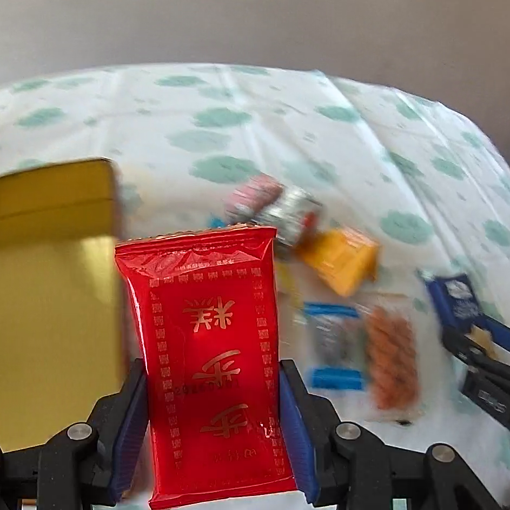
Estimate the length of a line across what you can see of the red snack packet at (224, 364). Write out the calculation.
Physical size ≈ 4.4 cm
Edge pixels: (147, 375), (277, 357)
Apparent size = sqrt((277 - 147)^2 + (375 - 357)^2) = 131 px
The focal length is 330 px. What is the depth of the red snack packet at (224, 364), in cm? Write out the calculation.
Distance from the camera = focal length * physical size / apparent size = 330 * 4.4 / 131 = 11.1 cm
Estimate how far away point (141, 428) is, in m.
0.093
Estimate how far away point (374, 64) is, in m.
0.983
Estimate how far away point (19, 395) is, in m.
0.188
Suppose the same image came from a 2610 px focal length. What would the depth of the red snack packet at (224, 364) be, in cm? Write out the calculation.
Distance from the camera = focal length * physical size / apparent size = 2610 * 4.4 / 131 = 87.7 cm
